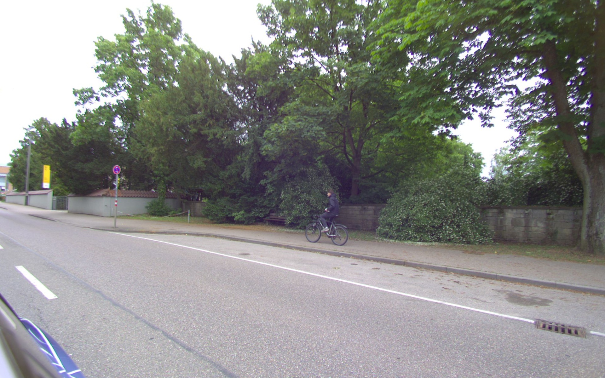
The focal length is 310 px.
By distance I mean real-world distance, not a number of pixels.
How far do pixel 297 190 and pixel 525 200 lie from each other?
986 centimetres

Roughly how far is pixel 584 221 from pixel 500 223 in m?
2.38

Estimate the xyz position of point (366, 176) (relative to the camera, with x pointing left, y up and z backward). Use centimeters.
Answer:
(-388, 63, -1777)

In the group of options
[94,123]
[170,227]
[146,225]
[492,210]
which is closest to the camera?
[492,210]

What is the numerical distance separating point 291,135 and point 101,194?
57.9ft

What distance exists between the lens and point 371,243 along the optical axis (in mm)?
11336

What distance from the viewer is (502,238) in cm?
1193

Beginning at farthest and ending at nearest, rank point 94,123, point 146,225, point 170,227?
1. point 94,123
2. point 146,225
3. point 170,227

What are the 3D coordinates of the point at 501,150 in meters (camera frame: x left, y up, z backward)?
(-47.22, 8.48, -73.01)

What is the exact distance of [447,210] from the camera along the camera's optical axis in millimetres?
10923

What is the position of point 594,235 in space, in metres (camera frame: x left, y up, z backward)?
(-8.37, -1.31, -8.88)

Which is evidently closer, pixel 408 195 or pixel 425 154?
pixel 408 195

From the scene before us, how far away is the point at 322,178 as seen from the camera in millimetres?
16160

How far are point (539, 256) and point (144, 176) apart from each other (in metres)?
26.4

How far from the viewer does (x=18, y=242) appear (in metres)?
9.60

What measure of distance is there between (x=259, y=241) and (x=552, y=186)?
1144 centimetres

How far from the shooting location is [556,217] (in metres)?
10.9

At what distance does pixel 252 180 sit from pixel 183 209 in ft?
36.7

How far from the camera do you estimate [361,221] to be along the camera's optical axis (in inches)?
625

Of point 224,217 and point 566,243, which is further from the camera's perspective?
point 224,217

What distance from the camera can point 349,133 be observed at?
16.9 meters

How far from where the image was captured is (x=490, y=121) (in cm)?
1180

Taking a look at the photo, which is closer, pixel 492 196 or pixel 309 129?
pixel 309 129
